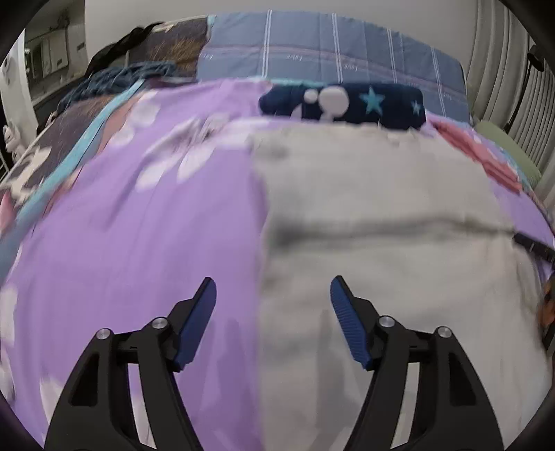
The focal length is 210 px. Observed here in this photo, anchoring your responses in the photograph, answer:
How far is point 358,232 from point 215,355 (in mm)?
140

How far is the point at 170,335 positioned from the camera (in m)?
0.063

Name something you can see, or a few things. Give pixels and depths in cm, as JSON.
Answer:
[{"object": "blue plaid cover", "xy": [330, 49], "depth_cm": 67.2}, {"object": "beige garment", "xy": [382, 208], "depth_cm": 18.1}, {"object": "purple bedspread", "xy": [139, 243], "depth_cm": 18.2}]

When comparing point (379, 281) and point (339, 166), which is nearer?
point (379, 281)

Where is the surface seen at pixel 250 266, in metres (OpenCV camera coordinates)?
(-0.018, 0.030, 0.156)

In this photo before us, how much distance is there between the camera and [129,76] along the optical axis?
0.569 metres

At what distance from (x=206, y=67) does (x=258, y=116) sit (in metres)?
0.501

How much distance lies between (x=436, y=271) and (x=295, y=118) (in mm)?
380

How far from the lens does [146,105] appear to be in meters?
0.392

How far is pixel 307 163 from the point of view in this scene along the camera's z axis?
228 mm

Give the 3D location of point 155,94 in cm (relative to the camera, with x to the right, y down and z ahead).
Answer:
(-31.2, -34.3, 41.3)

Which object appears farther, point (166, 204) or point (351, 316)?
point (166, 204)

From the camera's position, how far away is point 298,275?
146 mm

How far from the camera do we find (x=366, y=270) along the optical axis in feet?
0.471

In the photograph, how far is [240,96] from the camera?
48.0 cm

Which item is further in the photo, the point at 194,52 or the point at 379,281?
the point at 194,52

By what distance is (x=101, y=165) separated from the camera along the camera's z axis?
0.279 metres

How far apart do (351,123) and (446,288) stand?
35.3cm
